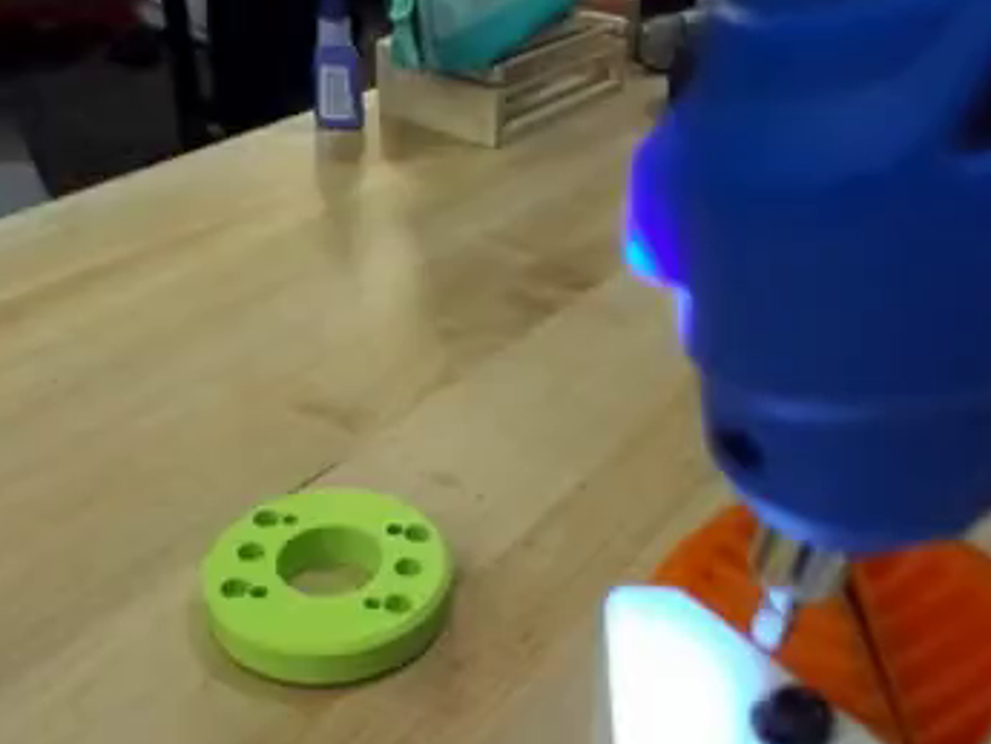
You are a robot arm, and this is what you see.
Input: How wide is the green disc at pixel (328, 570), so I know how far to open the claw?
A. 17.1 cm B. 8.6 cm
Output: B. 8.6 cm
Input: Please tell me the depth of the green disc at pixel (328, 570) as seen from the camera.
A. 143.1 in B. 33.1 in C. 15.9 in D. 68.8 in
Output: C. 15.9 in
